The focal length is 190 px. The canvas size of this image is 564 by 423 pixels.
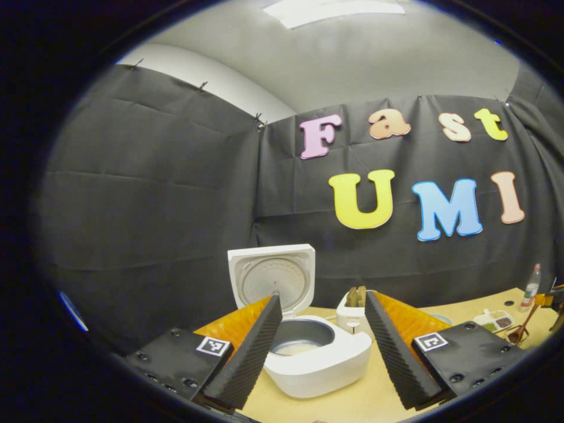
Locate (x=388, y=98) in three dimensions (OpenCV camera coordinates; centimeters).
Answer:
(64.3, -85.3, 86.3)

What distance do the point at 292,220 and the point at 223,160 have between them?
0.61m

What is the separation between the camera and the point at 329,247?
0.95 meters

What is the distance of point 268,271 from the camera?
0.50 metres

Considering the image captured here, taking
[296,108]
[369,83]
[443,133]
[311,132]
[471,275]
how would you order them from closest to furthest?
[471,275] → [443,133] → [311,132] → [369,83] → [296,108]

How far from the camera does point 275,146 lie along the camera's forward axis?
1313mm

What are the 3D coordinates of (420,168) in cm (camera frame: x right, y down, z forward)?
(68.6, -25.4, 73.0)

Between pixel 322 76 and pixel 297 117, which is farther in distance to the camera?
pixel 322 76

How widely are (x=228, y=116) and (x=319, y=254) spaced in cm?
123.4

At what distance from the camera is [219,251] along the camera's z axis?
100.5 cm

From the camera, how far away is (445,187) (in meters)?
0.64

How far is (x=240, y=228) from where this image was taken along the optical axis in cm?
116.0

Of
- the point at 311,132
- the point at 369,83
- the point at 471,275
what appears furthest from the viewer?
the point at 369,83

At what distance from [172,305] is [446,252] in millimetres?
1341

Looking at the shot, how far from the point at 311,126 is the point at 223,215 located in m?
0.88

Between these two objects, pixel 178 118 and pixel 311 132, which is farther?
pixel 311 132

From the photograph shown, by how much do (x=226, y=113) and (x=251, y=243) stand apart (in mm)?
1057

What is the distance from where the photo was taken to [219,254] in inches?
39.30

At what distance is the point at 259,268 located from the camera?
1.612 feet

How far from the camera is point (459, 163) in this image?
0.59 metres

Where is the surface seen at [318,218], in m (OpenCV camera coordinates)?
(0.200, 0.046, 1.009)

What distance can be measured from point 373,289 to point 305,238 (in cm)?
48.9

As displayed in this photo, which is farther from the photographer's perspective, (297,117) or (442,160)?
(297,117)
